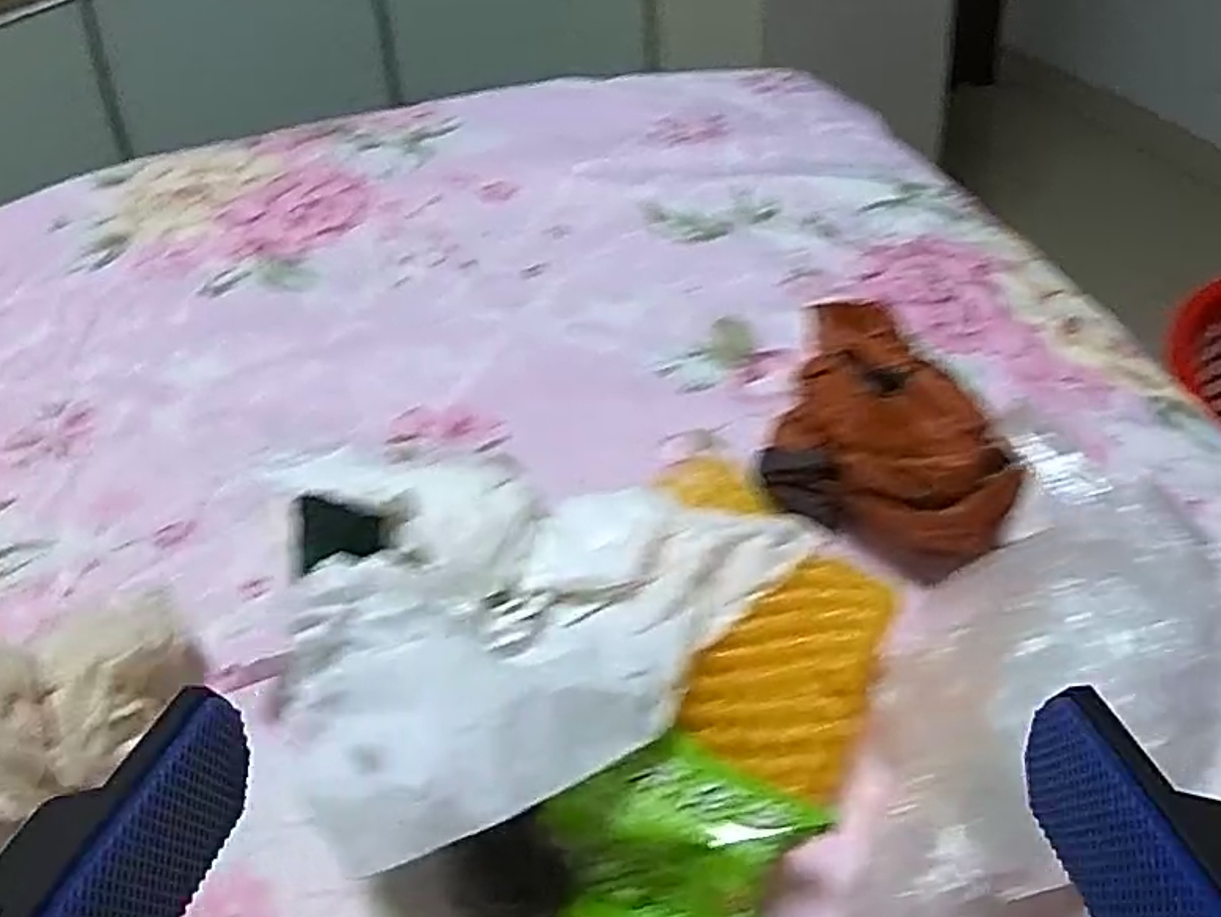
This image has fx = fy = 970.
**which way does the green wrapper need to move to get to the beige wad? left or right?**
Left.

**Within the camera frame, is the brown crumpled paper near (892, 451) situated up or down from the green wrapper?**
Up.

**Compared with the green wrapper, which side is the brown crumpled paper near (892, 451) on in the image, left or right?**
Right.

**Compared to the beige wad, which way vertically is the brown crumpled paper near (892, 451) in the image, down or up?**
Up.

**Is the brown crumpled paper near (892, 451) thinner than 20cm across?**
Yes.

